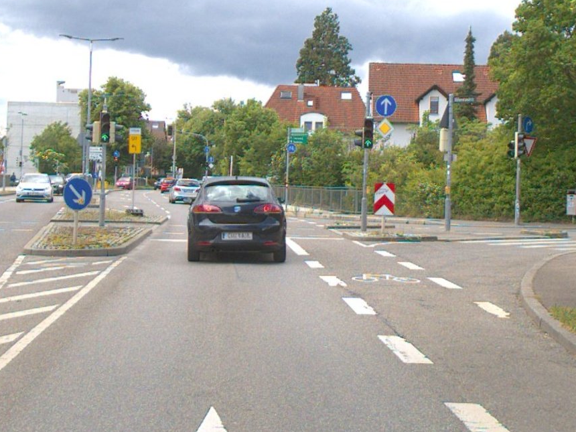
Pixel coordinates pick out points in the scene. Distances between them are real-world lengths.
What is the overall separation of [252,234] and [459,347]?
27.7ft

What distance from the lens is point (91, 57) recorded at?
57413 mm

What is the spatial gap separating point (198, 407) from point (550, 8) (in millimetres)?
33883

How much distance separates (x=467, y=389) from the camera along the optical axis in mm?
7780

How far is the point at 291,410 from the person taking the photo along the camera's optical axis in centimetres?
700

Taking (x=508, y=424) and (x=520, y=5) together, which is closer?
(x=508, y=424)

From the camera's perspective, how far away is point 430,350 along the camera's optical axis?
31.4 feet

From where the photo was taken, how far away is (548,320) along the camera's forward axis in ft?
37.1

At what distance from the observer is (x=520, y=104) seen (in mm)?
38923

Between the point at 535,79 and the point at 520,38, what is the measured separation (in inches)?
63.8

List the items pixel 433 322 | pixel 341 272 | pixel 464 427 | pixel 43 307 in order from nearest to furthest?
pixel 464 427 < pixel 433 322 < pixel 43 307 < pixel 341 272

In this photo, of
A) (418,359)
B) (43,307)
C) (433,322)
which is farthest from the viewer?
(43,307)

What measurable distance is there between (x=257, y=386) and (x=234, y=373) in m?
0.49

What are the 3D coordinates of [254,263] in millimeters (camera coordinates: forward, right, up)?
(18359, -572, -769)

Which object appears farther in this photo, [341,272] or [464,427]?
[341,272]

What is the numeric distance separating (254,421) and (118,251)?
44.7 ft

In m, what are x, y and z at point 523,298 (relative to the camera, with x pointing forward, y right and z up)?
(13.90, 2.99, -1.00)

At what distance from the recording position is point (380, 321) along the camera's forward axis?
11.2 meters

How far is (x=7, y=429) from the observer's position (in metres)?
6.39

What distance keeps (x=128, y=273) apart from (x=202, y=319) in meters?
5.27

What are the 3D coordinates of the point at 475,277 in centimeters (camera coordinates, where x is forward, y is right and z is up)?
(1654, 284, -89)

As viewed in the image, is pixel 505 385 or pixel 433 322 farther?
pixel 433 322

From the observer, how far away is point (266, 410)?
6943 mm
